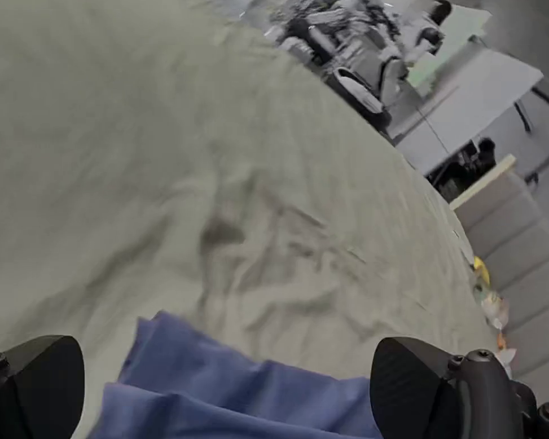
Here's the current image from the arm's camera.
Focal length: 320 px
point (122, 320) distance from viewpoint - 0.169m
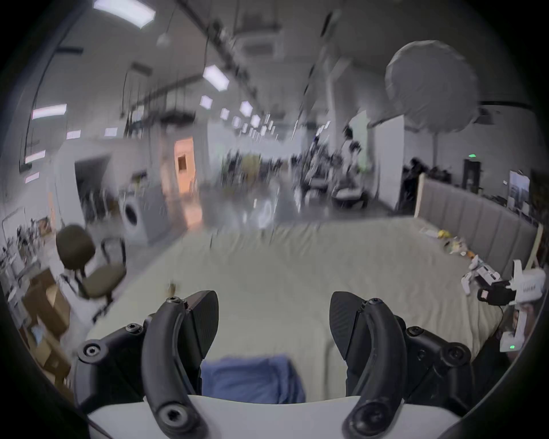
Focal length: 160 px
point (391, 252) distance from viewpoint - 0.717m
